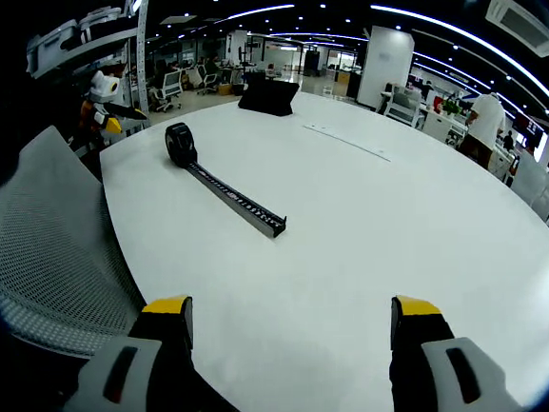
Along the camera's viewing axis, pixel (188, 93) is 449.5 centimeters out.
The difference in camera distance, pixel (218, 175) minus pixel (180, 215), is 8.7 centimeters.
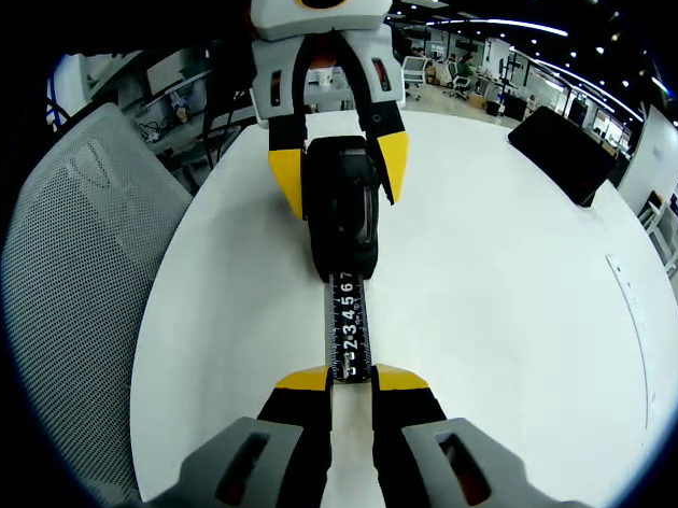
Along the camera's viewing axis, pixel (530, 203) is 21.9 centimeters out.
The difference in camera distance, pixel (285, 219) minus pixel (493, 255), is 4.1 centimeters.
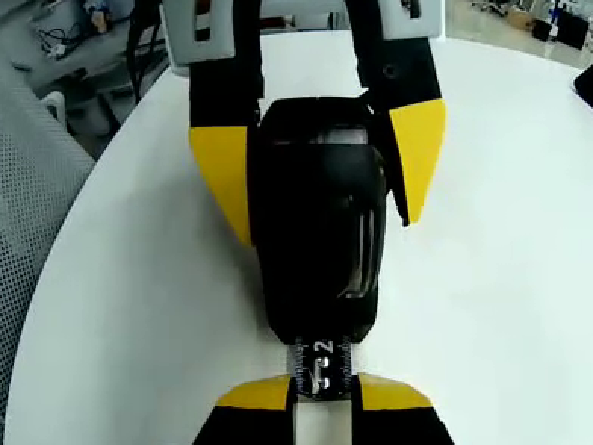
Along the camera's viewing axis, pixel (465, 377) is 11.8 centimeters out.
The difference in camera distance, pixel (76, 21) minus pixel (152, 164), is 67.3 centimeters.
